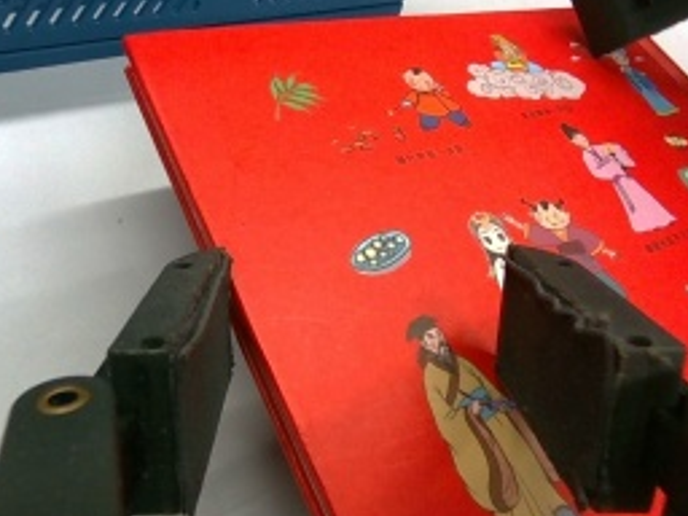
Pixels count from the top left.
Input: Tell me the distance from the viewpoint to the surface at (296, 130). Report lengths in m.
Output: 0.12 meters or so.
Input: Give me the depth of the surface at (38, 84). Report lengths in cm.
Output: 17 centimeters or so.
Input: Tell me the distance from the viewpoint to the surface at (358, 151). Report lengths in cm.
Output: Depth: 12 centimeters.
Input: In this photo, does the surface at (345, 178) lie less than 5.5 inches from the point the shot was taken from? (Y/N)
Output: Y.
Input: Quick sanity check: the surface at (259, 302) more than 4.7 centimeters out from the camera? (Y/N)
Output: Y.
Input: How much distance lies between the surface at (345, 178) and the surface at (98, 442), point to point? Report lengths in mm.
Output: roughly 68 millimeters
